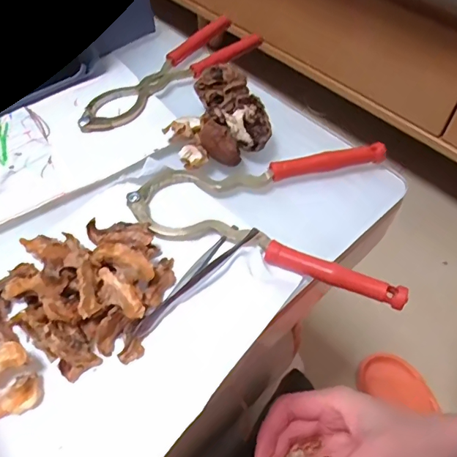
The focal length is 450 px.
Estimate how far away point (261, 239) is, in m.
0.262
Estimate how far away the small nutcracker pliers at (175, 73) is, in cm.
33.2
